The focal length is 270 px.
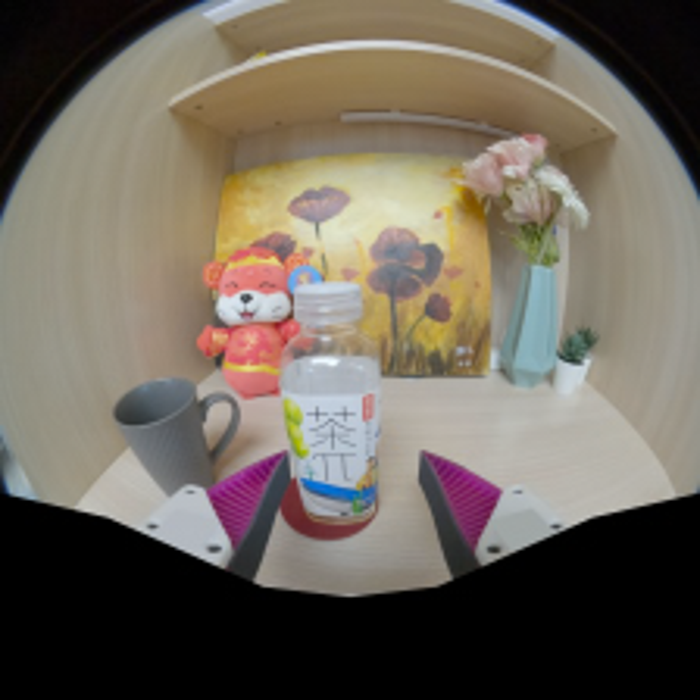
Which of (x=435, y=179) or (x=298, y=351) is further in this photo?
(x=435, y=179)

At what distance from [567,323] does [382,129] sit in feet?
1.872

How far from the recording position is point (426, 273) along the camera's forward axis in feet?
1.374

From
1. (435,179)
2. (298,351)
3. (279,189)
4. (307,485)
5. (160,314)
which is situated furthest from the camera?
(279,189)

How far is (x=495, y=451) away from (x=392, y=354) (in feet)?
0.755

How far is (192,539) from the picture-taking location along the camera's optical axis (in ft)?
0.201

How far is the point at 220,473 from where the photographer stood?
0.801 feet

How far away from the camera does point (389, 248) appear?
0.419 m

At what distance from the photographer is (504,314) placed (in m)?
0.498

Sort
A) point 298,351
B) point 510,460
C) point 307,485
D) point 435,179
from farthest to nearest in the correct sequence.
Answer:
point 435,179 > point 510,460 > point 307,485 > point 298,351

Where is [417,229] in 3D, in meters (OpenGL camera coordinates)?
(0.109, 0.195, -0.409)

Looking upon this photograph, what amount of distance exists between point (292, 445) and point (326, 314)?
0.298ft

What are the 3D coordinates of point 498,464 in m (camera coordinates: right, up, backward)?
(0.160, -0.125, -0.245)

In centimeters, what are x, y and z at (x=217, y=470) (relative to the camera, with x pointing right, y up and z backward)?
(-14.4, -13.0, -24.8)

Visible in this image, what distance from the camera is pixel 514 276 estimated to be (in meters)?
0.472

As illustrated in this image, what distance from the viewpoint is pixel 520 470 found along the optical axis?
0.752 ft

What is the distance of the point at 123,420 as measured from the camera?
164 millimetres

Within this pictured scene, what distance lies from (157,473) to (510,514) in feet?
0.801

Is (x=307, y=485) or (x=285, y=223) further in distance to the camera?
(x=285, y=223)

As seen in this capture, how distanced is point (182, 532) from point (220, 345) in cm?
35.5

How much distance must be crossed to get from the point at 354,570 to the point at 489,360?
15.56 inches

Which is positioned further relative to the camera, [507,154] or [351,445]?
[507,154]

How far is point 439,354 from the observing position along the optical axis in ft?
1.435
